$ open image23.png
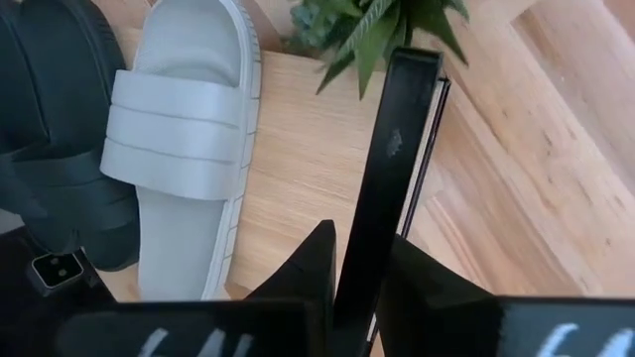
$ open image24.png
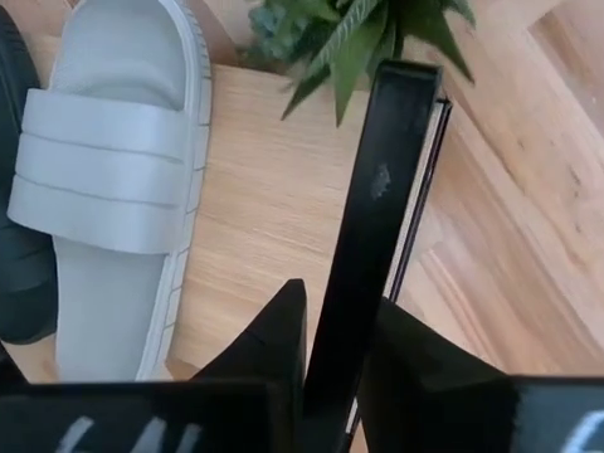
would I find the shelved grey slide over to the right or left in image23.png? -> left
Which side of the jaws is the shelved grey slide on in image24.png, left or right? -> left
